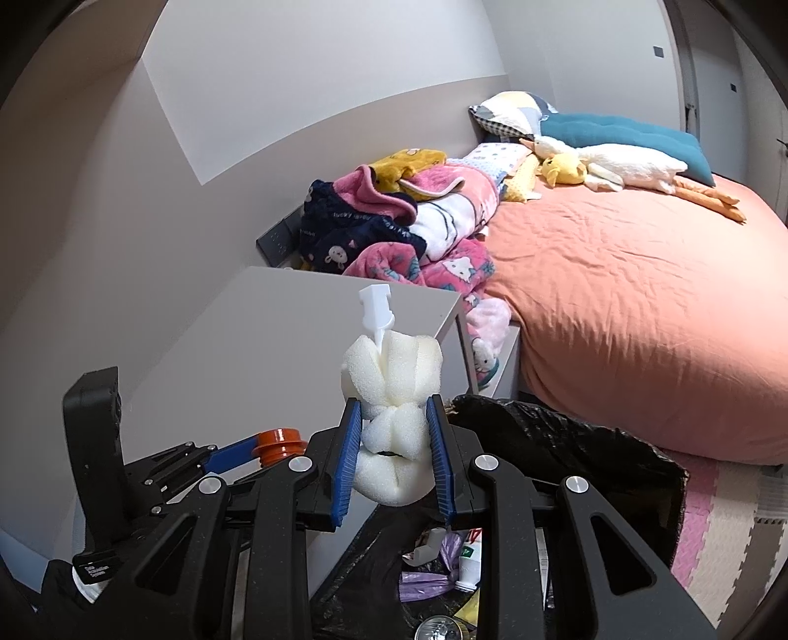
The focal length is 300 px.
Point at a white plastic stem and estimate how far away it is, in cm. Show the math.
Pixel: (378, 318)
Edges: (362, 320), (393, 316)
Apparent span = √((393 - 362)² + (320 - 316)²) = 31 px
Actual span ≈ 1.6 cm
Distance from the camera = focal length × actual span / apparent span = 300 × 1.6 / 31 = 15.5 cm
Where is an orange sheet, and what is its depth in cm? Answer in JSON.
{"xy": [649, 305], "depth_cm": 54.7}
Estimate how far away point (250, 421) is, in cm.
30.4
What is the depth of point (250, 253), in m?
0.606
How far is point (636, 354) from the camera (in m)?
0.532
